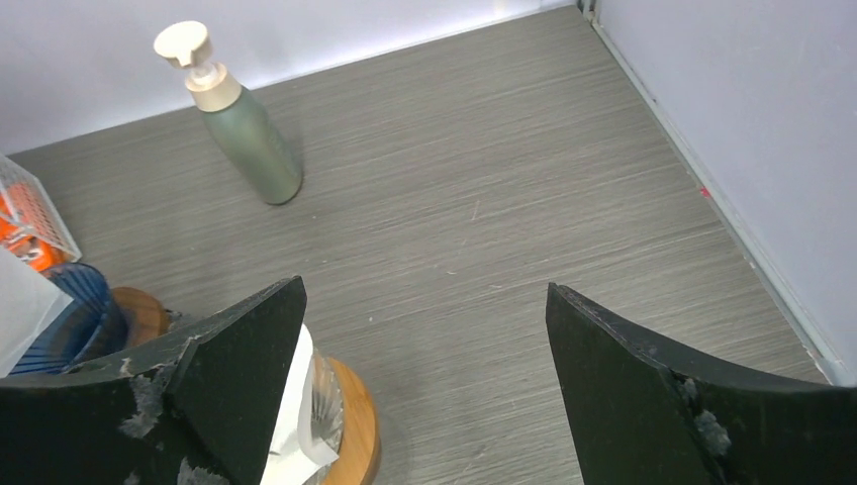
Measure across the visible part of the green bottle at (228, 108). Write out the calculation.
Real size ≈ 20.9 cm
Endpoints: (169, 27), (293, 197)
Size in pixels = √((293 - 169)² + (197 - 27)²) = 210 px
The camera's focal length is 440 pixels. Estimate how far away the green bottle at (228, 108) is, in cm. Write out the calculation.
Distance from the camera = focal length · real size / size in pixels = 440 · 20.9 / 210 = 43.8 cm
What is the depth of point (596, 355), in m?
0.106
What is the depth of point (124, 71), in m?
0.623
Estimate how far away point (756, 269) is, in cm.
41.4
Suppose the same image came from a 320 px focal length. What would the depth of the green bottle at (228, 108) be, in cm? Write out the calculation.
Distance from the camera = focal length · real size / size in pixels = 320 · 20.9 / 210 = 31.8 cm
